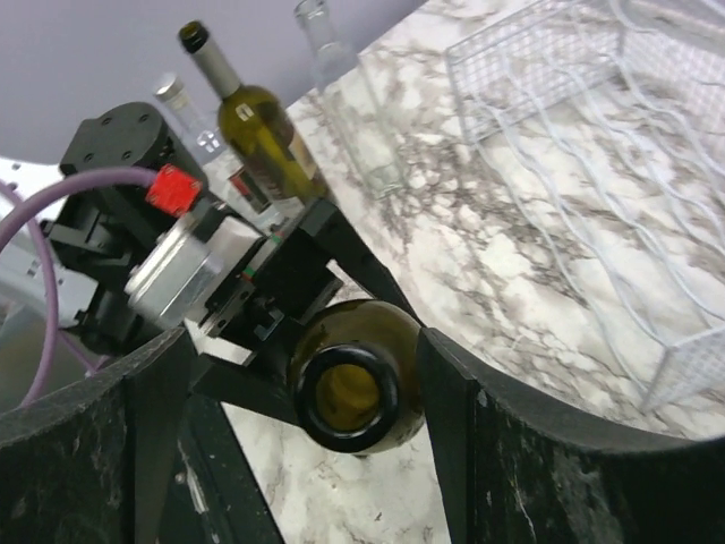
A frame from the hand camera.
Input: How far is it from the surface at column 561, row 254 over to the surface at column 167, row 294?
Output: Around 43.9 cm, point to point.
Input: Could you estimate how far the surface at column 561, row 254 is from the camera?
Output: 53.4 cm or so.
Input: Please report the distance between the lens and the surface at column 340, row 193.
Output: 67.4 cm.
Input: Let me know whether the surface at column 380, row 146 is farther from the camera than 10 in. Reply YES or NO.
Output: YES
